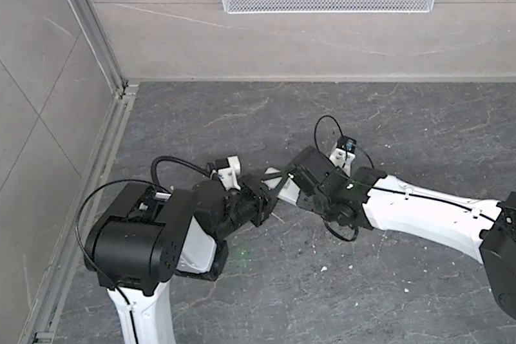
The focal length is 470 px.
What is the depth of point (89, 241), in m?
0.536
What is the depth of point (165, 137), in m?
1.115
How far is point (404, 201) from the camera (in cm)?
61.0
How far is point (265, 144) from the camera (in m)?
1.101
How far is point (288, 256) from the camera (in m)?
0.927
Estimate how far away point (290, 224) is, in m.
0.971
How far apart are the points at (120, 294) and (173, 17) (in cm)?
72.4
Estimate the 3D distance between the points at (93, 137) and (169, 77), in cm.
24.3
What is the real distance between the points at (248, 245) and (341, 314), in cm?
22.6
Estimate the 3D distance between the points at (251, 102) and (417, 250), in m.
0.545
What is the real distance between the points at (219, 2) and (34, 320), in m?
0.711
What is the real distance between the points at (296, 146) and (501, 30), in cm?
57.4
